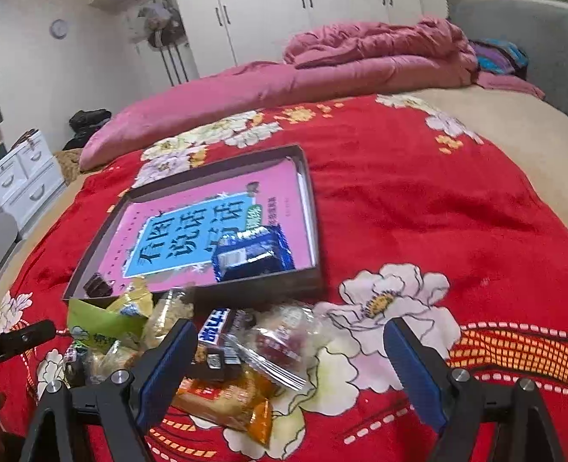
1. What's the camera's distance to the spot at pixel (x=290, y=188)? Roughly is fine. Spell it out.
Three hundred eighteen millimetres
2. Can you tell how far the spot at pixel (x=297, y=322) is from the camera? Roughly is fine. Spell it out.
One hundred forty-eight millimetres
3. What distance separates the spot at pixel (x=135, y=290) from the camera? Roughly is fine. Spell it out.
One hundred ninety-two millimetres
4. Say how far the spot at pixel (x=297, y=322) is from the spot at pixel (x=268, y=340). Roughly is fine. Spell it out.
Twenty millimetres
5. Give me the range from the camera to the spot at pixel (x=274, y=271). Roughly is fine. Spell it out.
Two hundred ten millimetres
